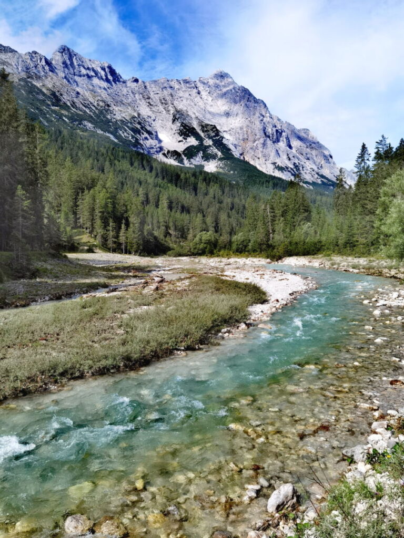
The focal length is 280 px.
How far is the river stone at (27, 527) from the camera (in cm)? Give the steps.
Opposite edges: (14, 526), (38, 526)
True span: about 36.4 cm
Span in the image = 38 - 14 = 24 px
Distance from the camera = focal length * true span / span in the image = 280 * 36.4 / 24 = 424.7 cm
